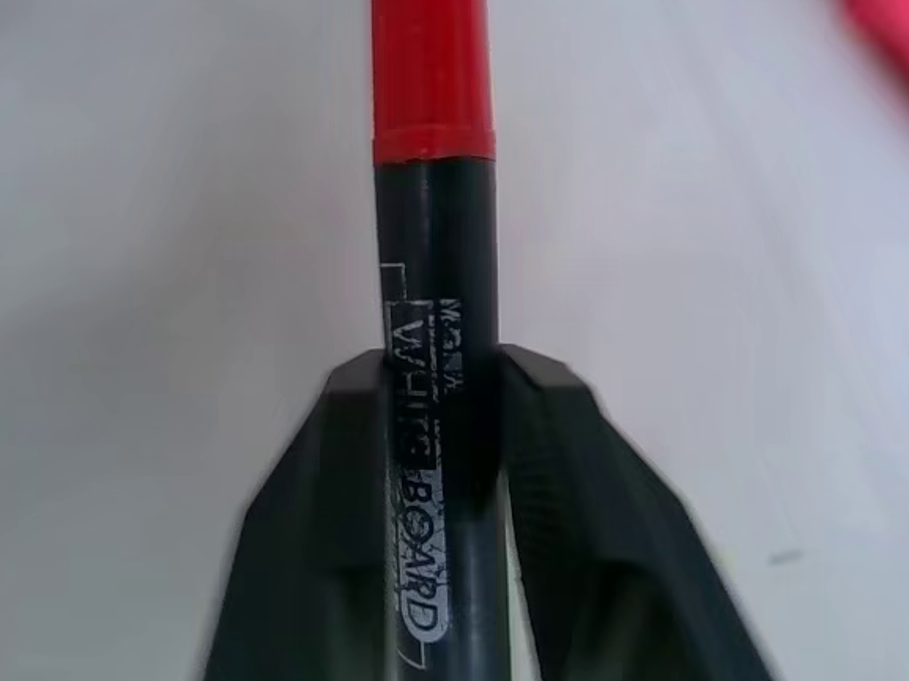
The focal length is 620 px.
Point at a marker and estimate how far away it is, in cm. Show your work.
Position in the image: (432, 148)
Edges: (383, 320), (497, 316)
Size in pixels = sqrt((497 - 383)^2 + (320 - 316)^2) = 114 px
True size ≈ 1.7 cm
Depth = focal length * true size / size in pixels = 620 * 1.7 / 114 = 9.2 cm
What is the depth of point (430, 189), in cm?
8.5
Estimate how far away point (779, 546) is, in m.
0.15
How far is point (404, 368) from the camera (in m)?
0.09
